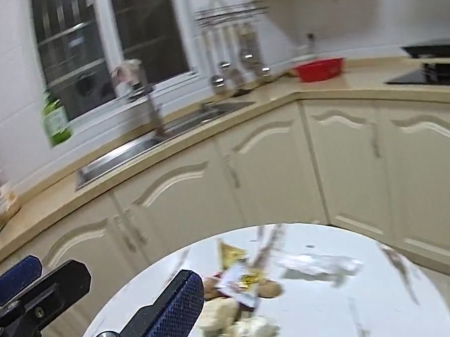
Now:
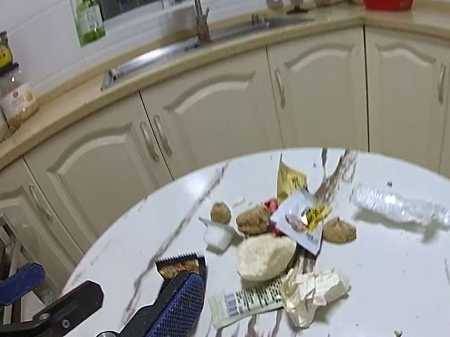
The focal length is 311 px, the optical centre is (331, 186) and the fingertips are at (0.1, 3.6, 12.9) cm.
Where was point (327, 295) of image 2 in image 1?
[258, 333]
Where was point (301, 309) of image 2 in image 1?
out of view
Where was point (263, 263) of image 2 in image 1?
[214, 317]
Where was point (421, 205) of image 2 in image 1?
[330, 259]
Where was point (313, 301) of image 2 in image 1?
out of view
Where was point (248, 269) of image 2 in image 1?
[204, 322]
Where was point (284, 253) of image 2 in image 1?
[228, 308]
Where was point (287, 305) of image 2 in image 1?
out of view
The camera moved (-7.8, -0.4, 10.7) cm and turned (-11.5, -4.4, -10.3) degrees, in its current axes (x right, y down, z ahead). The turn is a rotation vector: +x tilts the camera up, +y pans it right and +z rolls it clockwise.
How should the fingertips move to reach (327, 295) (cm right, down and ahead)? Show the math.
Same point in image 1: (258, 333)
Lens distortion: too large to triangulate
Depth by eye ≈ 24.9 cm
Right of the camera ≈ -0.3 cm
Down from the camera ≈ 9.2 cm
Offset = (right, down, depth) - fingertips = (-0.3, 9.2, 24.9) - (0.1, 3.6, 12.9) = (-0.4, 5.6, 12.0) cm
Between the fingers? no
